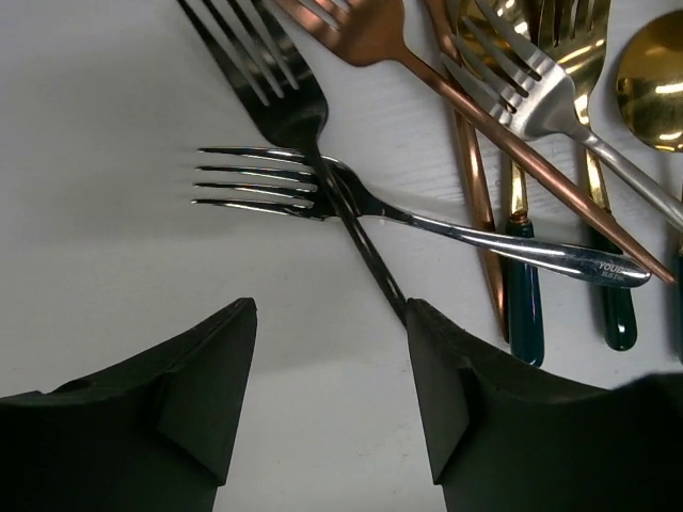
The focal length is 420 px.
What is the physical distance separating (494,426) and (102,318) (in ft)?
0.63

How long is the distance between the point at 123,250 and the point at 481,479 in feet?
0.54

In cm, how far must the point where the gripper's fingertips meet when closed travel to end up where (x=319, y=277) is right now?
4.2

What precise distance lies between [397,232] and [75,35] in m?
0.13

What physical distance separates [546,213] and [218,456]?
15.7 centimetres

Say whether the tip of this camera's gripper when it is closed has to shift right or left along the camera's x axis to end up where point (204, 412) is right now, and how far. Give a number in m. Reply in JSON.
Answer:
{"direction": "left", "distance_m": 0.027}

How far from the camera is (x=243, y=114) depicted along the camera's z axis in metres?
0.15

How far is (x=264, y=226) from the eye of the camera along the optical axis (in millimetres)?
175

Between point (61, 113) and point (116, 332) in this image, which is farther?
point (116, 332)

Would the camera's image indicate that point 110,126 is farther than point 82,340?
No

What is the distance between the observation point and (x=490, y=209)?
0.17 m

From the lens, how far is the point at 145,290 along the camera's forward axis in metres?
0.19

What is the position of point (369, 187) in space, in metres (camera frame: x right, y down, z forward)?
(0.010, -0.030, 0.168)

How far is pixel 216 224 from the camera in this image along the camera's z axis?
17.3 cm

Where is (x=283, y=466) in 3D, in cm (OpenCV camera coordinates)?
(-3.9, 13.1, 26.5)

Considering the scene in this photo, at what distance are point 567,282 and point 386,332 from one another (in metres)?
0.09

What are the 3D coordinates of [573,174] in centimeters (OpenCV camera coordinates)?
(9.3, -3.6, 16.8)

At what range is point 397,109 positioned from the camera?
153 mm

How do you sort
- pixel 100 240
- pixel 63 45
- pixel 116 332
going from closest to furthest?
pixel 63 45 < pixel 100 240 < pixel 116 332

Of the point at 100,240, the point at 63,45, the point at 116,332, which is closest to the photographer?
the point at 63,45

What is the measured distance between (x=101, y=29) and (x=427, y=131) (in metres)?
0.12

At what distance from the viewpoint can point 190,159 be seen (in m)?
0.16

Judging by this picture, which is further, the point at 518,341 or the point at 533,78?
the point at 518,341

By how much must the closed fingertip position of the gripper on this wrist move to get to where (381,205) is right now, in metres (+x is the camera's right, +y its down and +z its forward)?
(0.021, -0.039, 0.021)

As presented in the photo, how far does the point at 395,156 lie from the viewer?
0.16 meters

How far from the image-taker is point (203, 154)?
158 mm

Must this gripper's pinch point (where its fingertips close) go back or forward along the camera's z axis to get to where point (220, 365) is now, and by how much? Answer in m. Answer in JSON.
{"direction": "back", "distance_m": 0.042}
